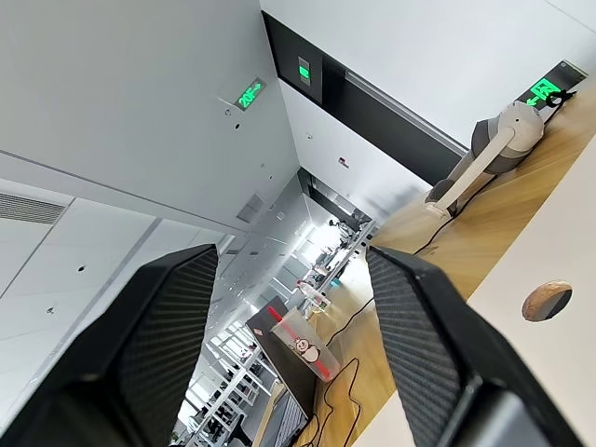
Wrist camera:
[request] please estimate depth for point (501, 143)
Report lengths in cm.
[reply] 55.5 cm
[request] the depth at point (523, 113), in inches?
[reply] 21.5 in
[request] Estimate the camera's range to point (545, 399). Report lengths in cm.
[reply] 4.5 cm
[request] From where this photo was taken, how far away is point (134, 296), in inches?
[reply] 2.5 in
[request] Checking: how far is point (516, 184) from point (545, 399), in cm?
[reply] 61.4 cm
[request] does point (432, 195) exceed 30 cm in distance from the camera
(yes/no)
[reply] Yes
